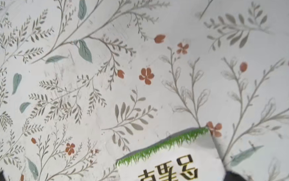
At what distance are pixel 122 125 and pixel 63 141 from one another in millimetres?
85

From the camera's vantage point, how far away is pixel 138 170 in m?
0.243

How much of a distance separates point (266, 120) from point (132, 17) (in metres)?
0.160

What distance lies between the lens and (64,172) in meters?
0.277

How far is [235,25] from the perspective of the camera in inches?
8.45

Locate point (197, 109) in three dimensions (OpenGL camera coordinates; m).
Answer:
(0.049, -0.015, -0.226)

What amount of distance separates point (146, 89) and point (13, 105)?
0.211 meters

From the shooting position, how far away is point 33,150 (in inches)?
11.71

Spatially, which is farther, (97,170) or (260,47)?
(97,170)

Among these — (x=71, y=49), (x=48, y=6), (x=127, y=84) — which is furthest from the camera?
(x=48, y=6)

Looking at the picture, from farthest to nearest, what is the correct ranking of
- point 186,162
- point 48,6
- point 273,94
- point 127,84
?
point 48,6 > point 127,84 > point 186,162 > point 273,94

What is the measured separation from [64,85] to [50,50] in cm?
5.4

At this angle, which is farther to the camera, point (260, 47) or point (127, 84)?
point (127, 84)

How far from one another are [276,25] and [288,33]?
11mm

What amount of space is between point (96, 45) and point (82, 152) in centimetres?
12.1

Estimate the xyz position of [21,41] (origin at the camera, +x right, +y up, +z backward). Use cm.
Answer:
(-19.2, 7.0, -32.0)

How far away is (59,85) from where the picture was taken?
0.288 meters

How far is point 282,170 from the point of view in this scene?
201mm

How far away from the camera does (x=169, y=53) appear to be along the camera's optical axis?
0.776 ft

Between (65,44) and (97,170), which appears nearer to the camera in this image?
(97,170)

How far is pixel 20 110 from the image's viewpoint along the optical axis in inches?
12.25

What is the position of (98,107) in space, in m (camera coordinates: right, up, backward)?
(-0.057, -0.017, -0.264)

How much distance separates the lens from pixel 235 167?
0.213 meters
